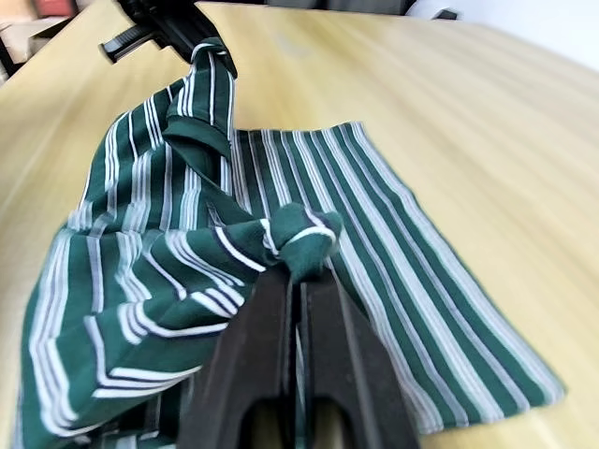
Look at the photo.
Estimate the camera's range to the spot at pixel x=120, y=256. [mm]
167 millimetres
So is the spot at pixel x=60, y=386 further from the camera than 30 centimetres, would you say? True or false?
false
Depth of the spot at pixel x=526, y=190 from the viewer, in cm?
28 centimetres
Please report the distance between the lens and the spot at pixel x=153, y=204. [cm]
20 centimetres
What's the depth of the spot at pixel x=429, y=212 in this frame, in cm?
25 centimetres
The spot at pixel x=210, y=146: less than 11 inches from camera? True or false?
true
